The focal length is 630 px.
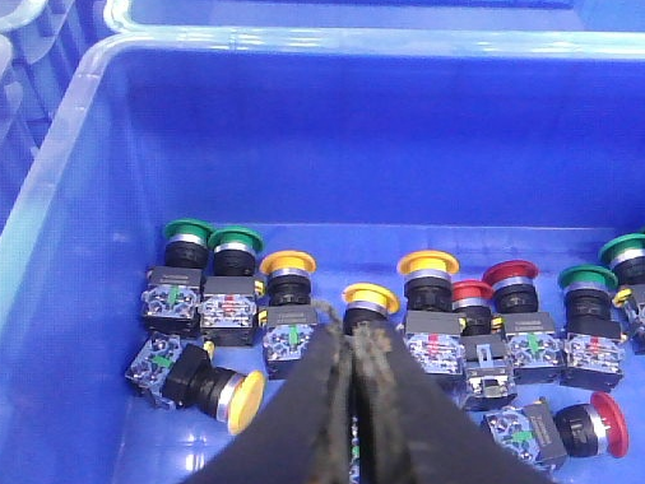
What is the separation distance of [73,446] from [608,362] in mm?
304

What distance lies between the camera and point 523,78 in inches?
14.52

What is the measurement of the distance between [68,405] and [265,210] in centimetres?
20.2

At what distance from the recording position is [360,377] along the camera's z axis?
102 millimetres

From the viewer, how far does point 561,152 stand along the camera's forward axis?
0.415 metres

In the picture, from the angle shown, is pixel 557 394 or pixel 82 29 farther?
pixel 82 29

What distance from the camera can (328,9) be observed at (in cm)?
65.9

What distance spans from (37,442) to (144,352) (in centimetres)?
11.2

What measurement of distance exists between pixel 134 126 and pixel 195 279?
10.3 cm

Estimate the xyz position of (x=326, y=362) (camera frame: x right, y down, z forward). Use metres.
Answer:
(0.001, 0.019, 0.098)

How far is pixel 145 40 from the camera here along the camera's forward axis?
0.360 m

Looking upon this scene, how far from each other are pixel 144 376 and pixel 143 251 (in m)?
0.083

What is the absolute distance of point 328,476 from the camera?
6.9 centimetres

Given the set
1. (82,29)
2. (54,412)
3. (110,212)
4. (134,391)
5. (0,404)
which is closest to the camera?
(0,404)

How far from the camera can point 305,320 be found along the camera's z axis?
0.399m

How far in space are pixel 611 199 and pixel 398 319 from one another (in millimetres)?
184

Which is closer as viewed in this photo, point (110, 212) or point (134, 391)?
point (110, 212)

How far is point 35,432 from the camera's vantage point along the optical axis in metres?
0.272

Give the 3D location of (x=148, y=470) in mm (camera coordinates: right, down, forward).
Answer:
(-98, 129, 366)

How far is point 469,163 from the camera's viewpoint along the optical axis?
1.391 ft

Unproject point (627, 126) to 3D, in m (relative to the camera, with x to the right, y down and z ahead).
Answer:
(0.197, -0.075, 0.399)

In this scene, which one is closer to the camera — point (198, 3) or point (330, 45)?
point (330, 45)

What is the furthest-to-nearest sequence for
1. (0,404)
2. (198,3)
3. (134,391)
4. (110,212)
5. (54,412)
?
1. (198,3)
2. (134,391)
3. (110,212)
4. (54,412)
5. (0,404)
